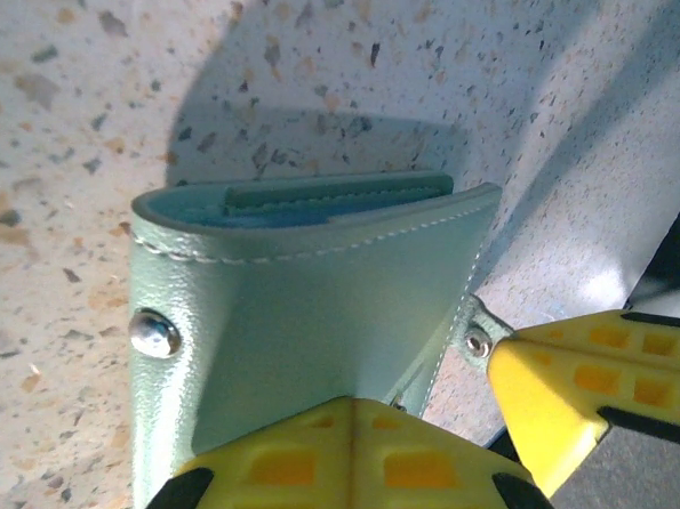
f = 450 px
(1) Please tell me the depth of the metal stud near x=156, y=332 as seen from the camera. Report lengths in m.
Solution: roughly 0.057 m
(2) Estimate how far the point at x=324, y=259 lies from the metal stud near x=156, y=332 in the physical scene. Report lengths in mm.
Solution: roughly 24 mm
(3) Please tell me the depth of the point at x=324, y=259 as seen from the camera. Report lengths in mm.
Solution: roughly 63 mm
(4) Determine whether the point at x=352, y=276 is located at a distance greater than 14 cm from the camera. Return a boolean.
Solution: false
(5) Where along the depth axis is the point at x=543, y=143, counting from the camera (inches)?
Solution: roughly 5.5 in
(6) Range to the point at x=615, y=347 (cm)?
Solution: roughly 12.1 cm
